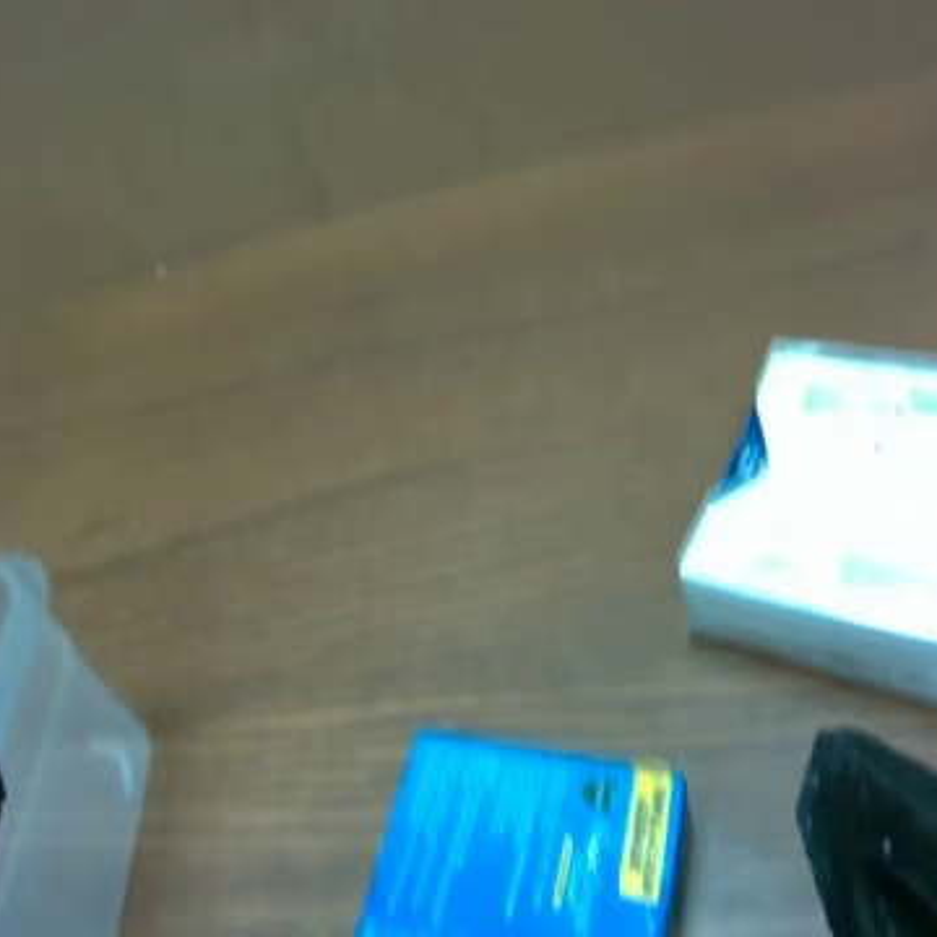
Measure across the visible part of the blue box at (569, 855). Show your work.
Physical span ≈ 8.1 cm
Opposite edges: (387, 831), (681, 871)
Span in pixels = sqrt((681 - 387)^2 + (871 - 831)^2) = 297 px
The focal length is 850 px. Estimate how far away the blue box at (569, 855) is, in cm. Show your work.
Distance = focal length * physical span / span in pixels = 850 * 8.1 / 297 = 23.2 cm
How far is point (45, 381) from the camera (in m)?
0.54
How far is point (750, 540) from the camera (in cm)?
26.8
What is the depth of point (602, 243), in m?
0.46
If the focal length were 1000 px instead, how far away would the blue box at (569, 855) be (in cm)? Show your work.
Distance = focal length * physical span / span in pixels = 1000 * 8.1 / 297 = 27.3 cm
